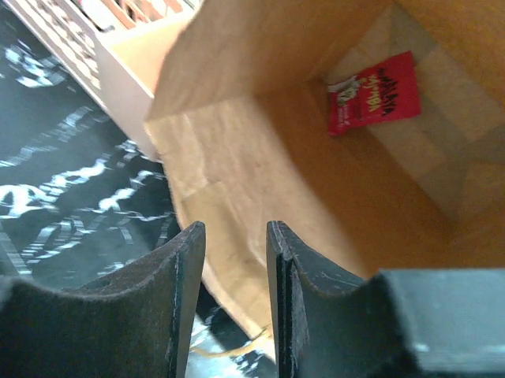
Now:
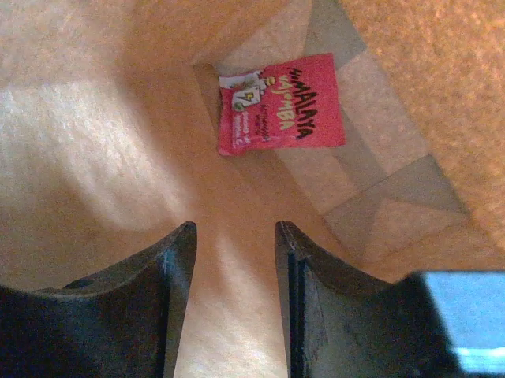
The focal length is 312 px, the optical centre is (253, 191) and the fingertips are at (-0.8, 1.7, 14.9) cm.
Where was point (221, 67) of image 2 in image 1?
[328, 79]
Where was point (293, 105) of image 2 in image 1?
[379, 93]
